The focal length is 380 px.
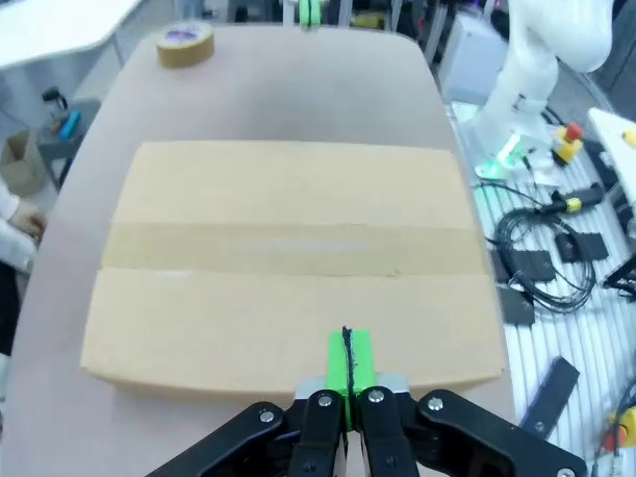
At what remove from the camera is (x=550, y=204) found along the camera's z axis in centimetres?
66.4

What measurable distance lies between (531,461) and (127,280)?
1.014 feet

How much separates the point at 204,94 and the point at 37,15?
933 millimetres

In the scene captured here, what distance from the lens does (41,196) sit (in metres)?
1.514

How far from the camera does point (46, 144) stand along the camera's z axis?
1158 mm

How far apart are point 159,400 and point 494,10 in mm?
2313

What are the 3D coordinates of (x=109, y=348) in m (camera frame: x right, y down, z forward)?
(-0.166, 0.087, 0.261)

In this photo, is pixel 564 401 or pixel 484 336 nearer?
pixel 484 336

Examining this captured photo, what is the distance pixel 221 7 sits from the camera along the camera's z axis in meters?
2.587

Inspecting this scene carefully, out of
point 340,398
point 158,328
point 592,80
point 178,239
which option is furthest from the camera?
point 592,80

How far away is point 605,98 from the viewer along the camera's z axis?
246.8 cm

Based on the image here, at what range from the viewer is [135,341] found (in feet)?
0.877

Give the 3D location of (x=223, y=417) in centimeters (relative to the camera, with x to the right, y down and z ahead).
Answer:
(-9.4, 17.8, 33.9)

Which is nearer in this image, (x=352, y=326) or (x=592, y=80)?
(x=352, y=326)

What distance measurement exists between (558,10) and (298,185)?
50.7 cm

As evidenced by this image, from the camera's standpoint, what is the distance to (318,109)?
0.574m

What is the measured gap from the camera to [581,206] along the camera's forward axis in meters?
0.678

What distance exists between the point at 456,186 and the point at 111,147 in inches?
19.04

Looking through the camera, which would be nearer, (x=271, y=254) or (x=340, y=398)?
(x=340, y=398)

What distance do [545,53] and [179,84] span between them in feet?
2.192

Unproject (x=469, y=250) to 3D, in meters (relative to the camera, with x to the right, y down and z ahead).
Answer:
(0.143, 0.011, 0.336)

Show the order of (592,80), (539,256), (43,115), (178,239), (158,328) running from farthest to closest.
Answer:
1. (592,80)
2. (43,115)
3. (539,256)
4. (178,239)
5. (158,328)

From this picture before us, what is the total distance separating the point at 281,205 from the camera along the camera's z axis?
340 mm
